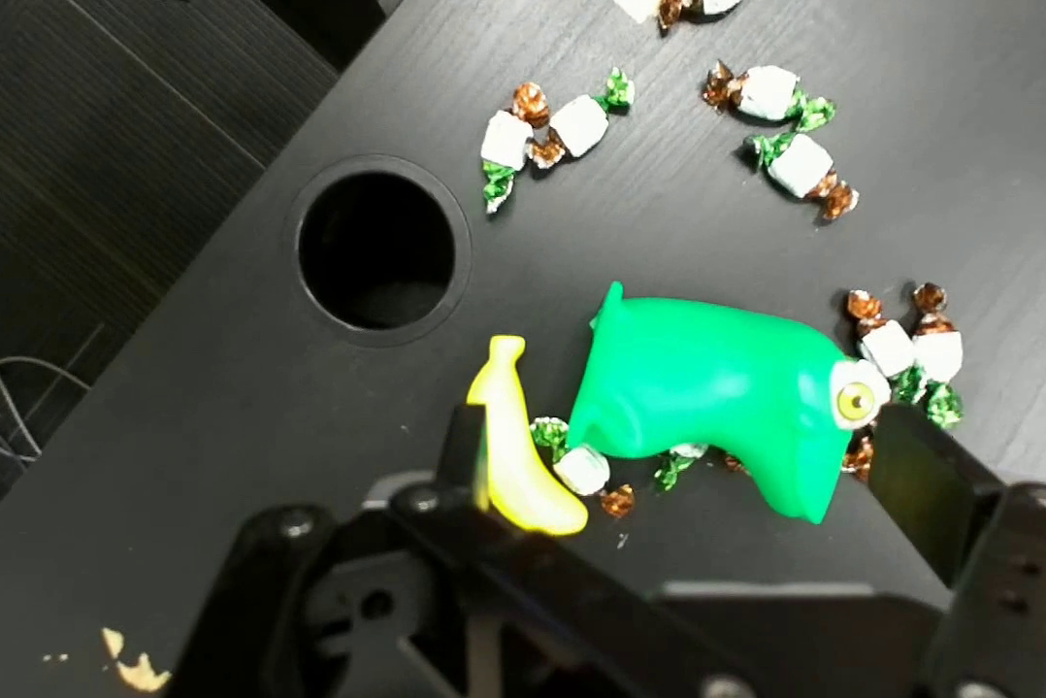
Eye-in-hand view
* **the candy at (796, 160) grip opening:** 0.023 meters
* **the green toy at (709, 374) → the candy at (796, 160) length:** 0.113 meters
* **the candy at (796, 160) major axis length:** 0.052 meters
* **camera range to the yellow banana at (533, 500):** 0.326 meters
